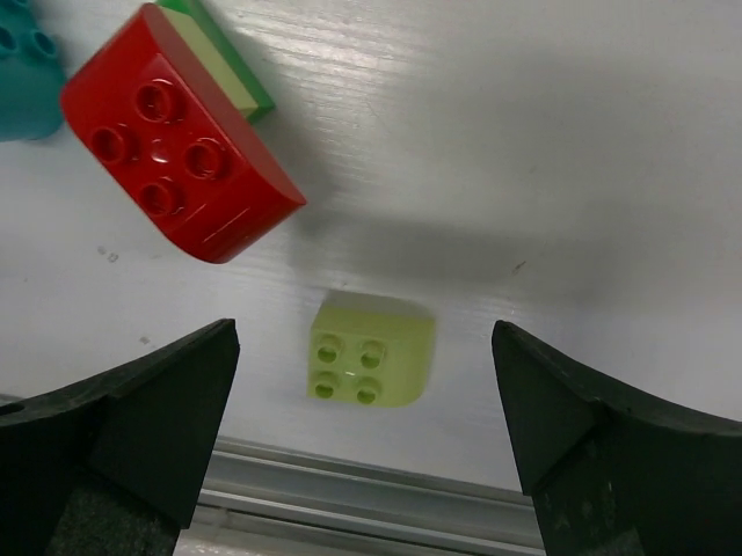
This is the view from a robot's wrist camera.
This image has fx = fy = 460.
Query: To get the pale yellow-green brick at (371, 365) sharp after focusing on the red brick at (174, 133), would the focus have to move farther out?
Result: yes
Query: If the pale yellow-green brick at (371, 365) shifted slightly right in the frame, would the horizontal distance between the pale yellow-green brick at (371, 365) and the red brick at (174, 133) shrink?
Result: no
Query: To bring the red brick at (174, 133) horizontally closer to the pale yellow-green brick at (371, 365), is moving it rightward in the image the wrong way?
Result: no
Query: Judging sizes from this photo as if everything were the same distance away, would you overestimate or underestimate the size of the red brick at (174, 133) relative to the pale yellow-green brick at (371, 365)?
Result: overestimate
